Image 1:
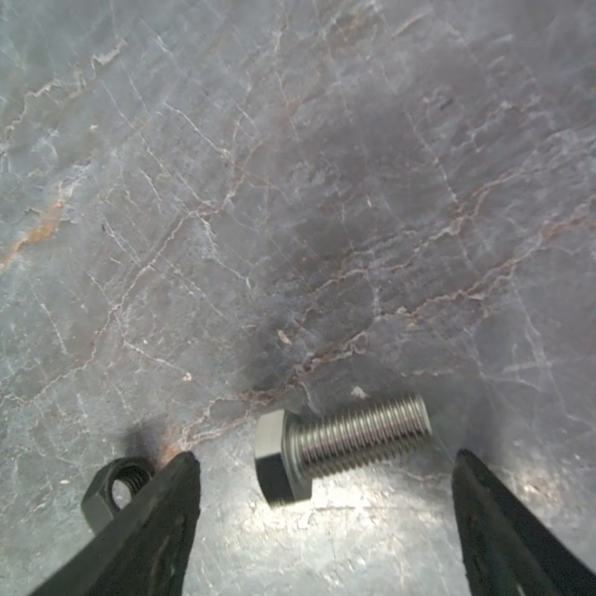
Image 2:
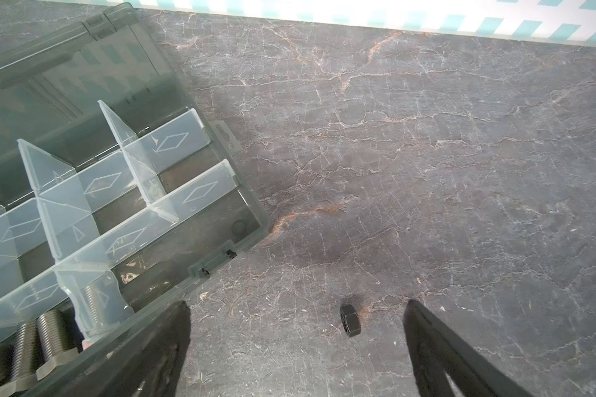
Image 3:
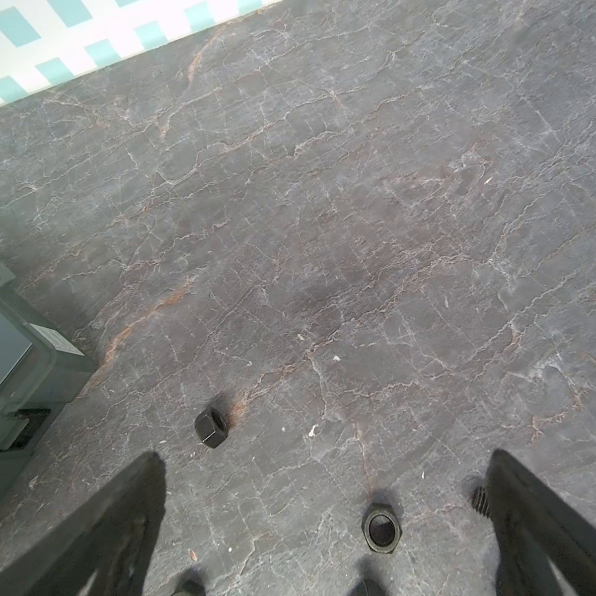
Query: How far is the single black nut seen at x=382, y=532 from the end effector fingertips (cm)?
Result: 13.2 centimetres
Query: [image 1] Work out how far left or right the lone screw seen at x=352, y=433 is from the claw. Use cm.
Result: right: 0.9 centimetres
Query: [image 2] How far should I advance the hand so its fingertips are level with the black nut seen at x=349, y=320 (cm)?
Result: 6.0 centimetres
